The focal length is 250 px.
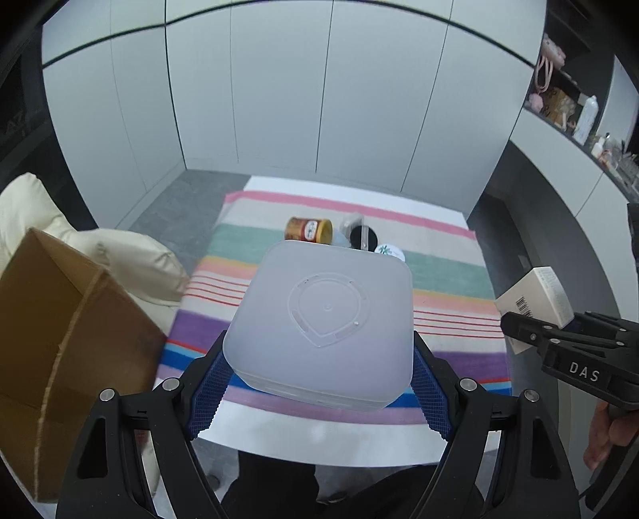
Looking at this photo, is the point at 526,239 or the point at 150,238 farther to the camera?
the point at 526,239

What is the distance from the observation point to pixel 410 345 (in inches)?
3.65

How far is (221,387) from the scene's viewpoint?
8.7 centimetres

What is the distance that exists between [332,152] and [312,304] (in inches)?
46.83

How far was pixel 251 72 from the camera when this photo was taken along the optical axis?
2.753 ft

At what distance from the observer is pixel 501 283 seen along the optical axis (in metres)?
1.005

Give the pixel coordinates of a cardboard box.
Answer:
(59,351)

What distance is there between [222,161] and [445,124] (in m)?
1.224

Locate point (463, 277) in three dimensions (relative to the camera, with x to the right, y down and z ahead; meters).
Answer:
(0.282, 0.016, 0.414)

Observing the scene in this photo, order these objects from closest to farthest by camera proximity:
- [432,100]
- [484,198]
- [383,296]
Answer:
[383,296] < [432,100] < [484,198]

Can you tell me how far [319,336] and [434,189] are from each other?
4.212ft

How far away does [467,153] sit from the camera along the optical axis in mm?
917

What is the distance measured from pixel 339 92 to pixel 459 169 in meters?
0.678

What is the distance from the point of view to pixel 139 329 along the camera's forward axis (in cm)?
23.7

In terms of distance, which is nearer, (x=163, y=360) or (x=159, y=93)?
(x=163, y=360)

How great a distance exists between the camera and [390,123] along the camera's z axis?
3.054ft

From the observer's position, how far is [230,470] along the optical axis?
0.505 meters

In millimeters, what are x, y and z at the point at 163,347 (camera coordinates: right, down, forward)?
(-228, 116, 299)
